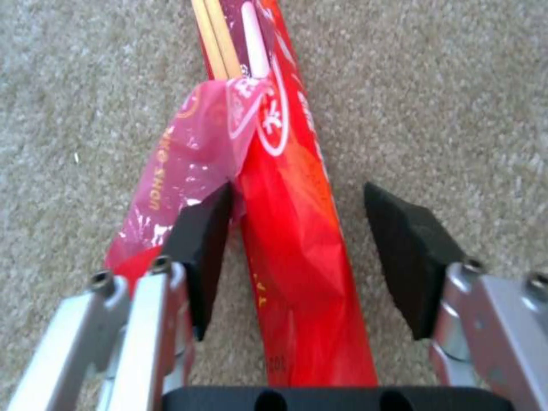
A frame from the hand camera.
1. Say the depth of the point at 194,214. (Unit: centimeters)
about 9.7 cm
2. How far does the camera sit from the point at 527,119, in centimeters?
about 11.5 cm
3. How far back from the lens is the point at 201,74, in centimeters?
about 13.4 cm
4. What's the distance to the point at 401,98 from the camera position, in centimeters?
about 12.2 cm
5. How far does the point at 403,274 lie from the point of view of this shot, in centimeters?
about 9.3 cm
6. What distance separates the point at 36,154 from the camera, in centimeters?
about 14.0 cm
